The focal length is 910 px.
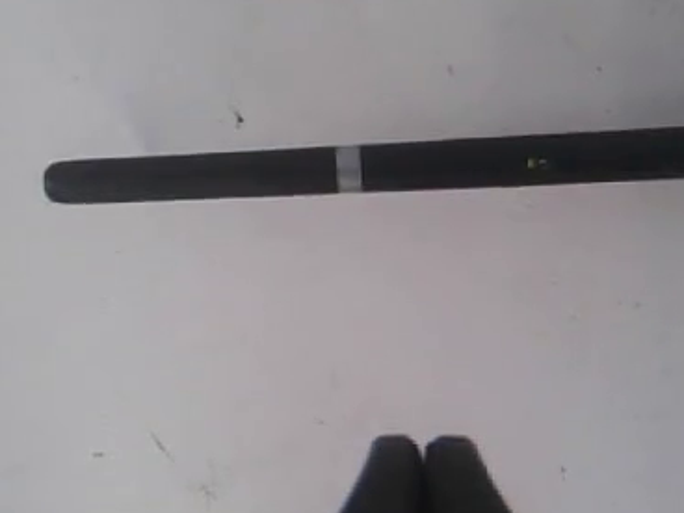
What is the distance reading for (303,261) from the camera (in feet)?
0.707

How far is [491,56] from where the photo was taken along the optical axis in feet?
0.662

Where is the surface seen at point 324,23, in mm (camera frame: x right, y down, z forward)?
(-4, -50, 199)

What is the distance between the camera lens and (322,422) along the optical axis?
0.748 feet

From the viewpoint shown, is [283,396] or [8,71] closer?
[8,71]

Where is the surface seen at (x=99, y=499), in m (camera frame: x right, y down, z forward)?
(-0.060, 0.060, 0.233)

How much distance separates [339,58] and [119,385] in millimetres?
94

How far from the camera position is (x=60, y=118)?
0.671 feet

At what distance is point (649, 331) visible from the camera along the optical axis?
22.3 centimetres

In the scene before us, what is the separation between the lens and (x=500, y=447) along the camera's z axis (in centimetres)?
23.1

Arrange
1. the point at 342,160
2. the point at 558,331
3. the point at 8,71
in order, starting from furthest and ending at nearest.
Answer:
the point at 558,331 > the point at 8,71 > the point at 342,160

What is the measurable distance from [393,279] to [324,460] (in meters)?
0.050

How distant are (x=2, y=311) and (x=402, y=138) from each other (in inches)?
3.93

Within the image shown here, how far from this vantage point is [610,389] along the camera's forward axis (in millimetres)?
227

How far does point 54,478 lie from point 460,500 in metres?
0.160

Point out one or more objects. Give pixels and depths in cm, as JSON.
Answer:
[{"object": "brush", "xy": [525, 160], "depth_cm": 18.2}]

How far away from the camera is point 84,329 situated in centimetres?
22.0

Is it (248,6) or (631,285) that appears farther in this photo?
(631,285)
